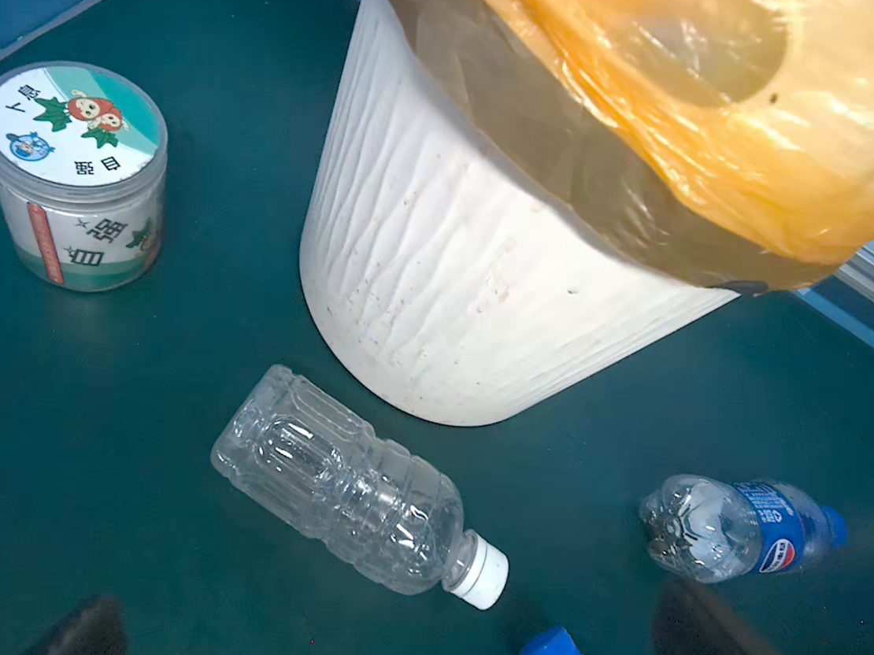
Q: Determine whether the white cap is positioned to the right of the gripper in the frame.
(a) Yes (b) No
A: a
Q: How far must I push the gripper forward so the fingertips line up with the white cap?
(a) 0.117 m (b) 0.036 m (c) 0.020 m (d) 0.065 m
A: a
